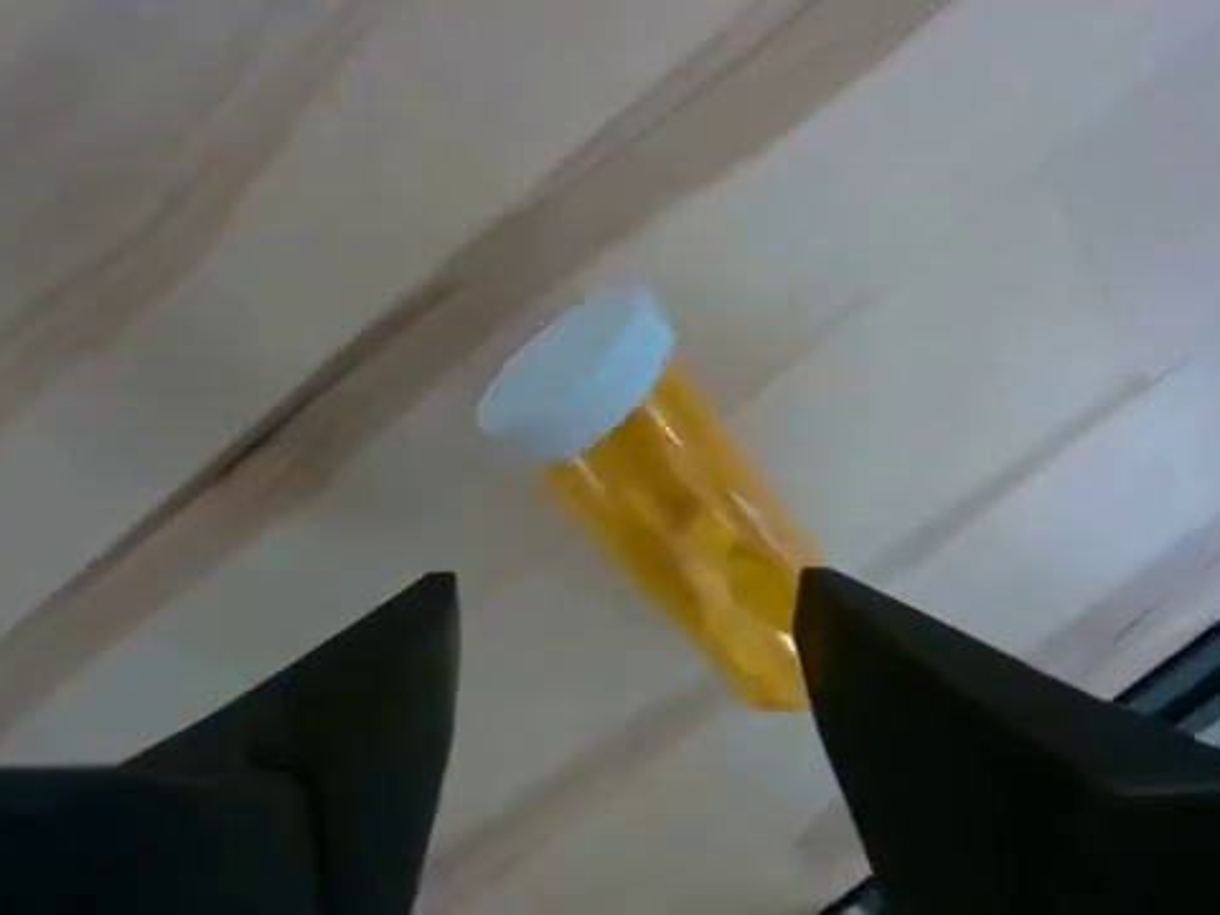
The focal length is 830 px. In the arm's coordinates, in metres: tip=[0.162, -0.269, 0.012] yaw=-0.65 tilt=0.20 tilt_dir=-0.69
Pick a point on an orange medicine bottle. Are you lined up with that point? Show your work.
Orange medicine bottle: at (692, 532)
Going straight down, the gripper lands at: (597, 554)
Error right in the image ≈ 0.012 m
Error up in the image ≈ 0.006 m
Image right, in the arm's axes = (cos(yaw), sin(yaw)) = (cos(-0.65), sin(-0.65)) = (0.796, -0.605)
Image up, in the arm's axes = (-sin(yaw), cos(yaw)) = (0.605, 0.796)
Move = error right × image right + error up × image up = 0.012 × (0.796, -0.605) + 0.006 × (0.605, 0.796) = (0.013, -0.002) m
Target = tip + move = (0.162, -0.269) + (0.013, -0.002) = (0.175, -0.271) m
Distance to move = √(0.013² + (-0.002)²) = 0.013 m
Lined up (within 0.02 m)? 0.013 < 0.02, so yes
